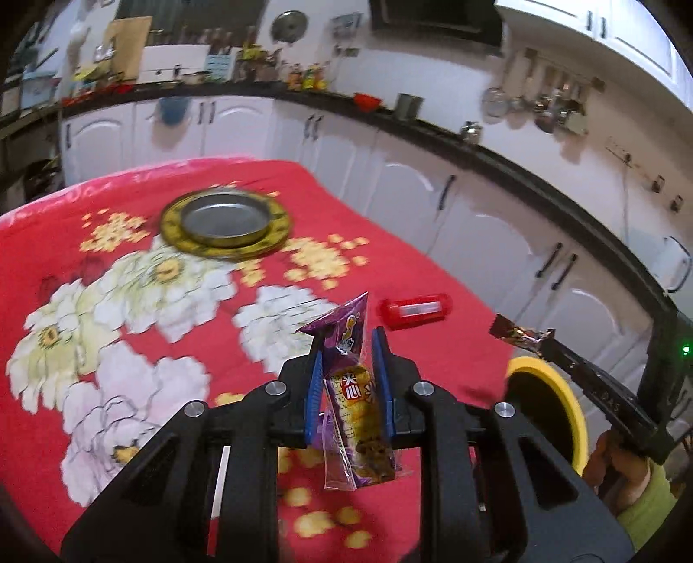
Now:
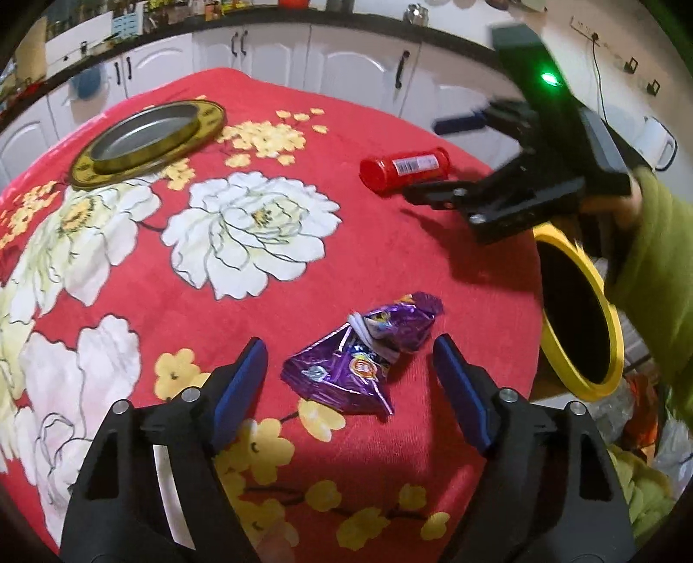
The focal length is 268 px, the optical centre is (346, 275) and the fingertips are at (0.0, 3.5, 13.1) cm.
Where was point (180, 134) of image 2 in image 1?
[257, 234]
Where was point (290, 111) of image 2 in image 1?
[342, 236]
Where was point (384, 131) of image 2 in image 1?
[407, 272]
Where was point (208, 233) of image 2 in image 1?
[267, 328]
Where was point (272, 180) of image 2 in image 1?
[316, 300]
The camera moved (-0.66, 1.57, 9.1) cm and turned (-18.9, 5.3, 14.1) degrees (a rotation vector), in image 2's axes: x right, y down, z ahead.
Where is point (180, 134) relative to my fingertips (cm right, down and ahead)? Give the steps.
Match in image 1: (257, 234)
Lens distortion: too large to triangulate
Depth ≈ 19.1 cm
Right of the camera ≈ -15.7 cm
Down from the camera ≈ -13.4 cm
From the fingertips = (right, down, depth) - fingertips = (-15.7, -13.4, 19.1) - (0.0, 3.5, 13.1) = (-15.7, -16.9, 6.0) cm
If I closed now, would that point be between the fingertips? no
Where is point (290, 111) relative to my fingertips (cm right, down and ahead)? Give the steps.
Match in image 1: (342, 236)
Lens distortion: too large to triangulate
Depth ≈ 26.3 cm
Right of the camera ≈ -6.5 cm
Down from the camera ≈ -19.0 cm
From the fingertips = (right, down, depth) - fingertips = (-6.5, -19.0, 26.3) - (0.0, 3.5, 13.1) = (-6.5, -22.5, 13.2) cm
If I closed now, would that point be between the fingertips? no
